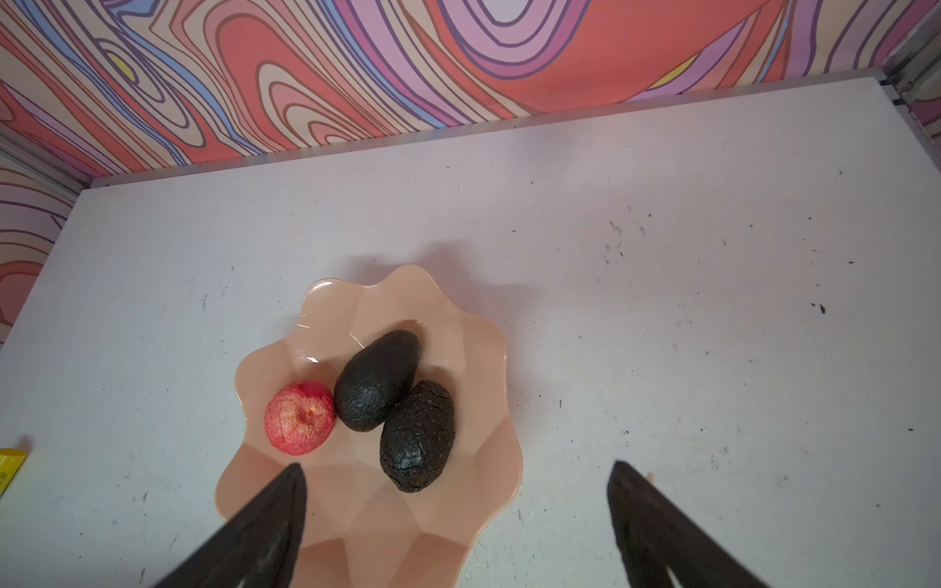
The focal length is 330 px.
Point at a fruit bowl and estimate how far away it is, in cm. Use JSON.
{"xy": [380, 537], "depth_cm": 26.3}
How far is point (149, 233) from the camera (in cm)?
48.3
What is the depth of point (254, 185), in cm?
48.1
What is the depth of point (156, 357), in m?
0.400
